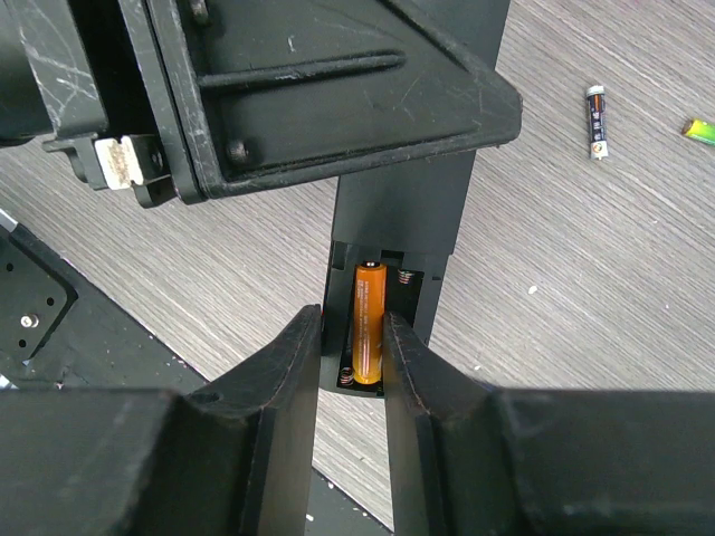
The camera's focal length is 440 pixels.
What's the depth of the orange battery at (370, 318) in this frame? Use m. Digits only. 0.137
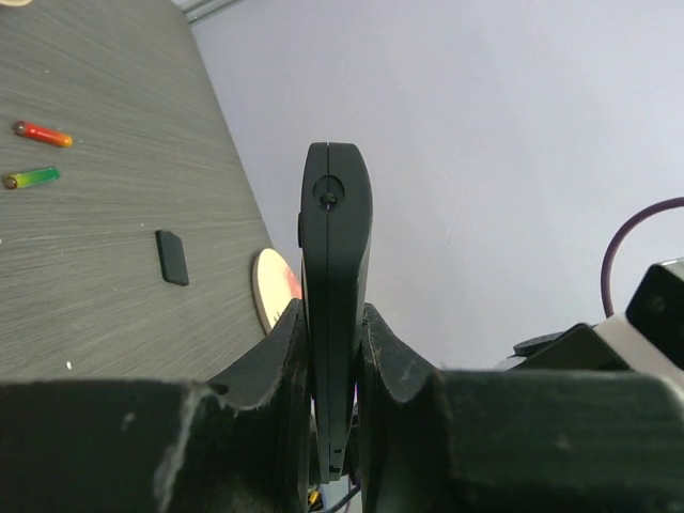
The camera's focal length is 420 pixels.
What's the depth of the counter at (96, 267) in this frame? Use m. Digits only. 0.337
